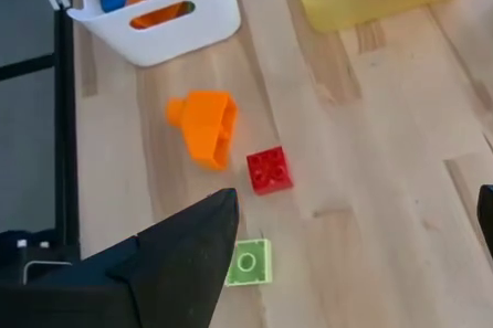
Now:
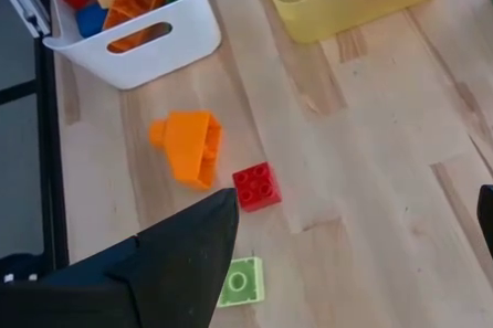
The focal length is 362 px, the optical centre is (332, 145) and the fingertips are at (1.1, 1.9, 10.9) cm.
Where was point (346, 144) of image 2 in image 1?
[360, 134]
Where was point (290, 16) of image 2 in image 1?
[311, 3]
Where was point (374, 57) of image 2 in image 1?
[392, 51]
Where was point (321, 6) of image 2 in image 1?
out of view
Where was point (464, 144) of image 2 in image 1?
[478, 142]
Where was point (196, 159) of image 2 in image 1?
[211, 139]
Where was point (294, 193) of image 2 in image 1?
[307, 179]
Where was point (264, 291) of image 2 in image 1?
[272, 273]
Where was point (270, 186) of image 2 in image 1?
[283, 170]
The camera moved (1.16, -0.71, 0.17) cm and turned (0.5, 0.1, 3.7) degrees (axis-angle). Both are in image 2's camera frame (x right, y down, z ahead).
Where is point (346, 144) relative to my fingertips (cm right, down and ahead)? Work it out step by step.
In image 1: (360, 134)
Lens distortion: small, but the point shifts too little to triangulate reliably
Depth ≈ 32.4 cm
Right of the camera = (x - centre x) * depth / focal length = (346 - 332) * 32.4 / 362 = 1.3 cm
Down from the camera = (y - centre y) * depth / focal length = (144 - 145) * 32.4 / 362 = -0.1 cm
Offset = (right, down, depth) - fingertips = (1.3, -0.1, 32.4) - (1.1, 1.9, 10.9) = (0.2, -2.0, 21.5) cm
Between the fingers? no
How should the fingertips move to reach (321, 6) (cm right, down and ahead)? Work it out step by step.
In image 1: out of view, so can't triangulate
Depth ≈ 31.7 cm
Right of the camera = (x - centre x) * depth / focal length = (321 - 332) * 31.7 / 362 = -1.0 cm
Down from the camera = (y - centre y) * depth / focal length = (6 - 145) * 31.7 / 362 = -12.2 cm
Offset = (right, down, depth) - fingertips = (-1.0, -12.2, 31.7) - (1.1, 1.9, 10.9) = (-2.1, -14.1, 20.8) cm
Between the fingers? no
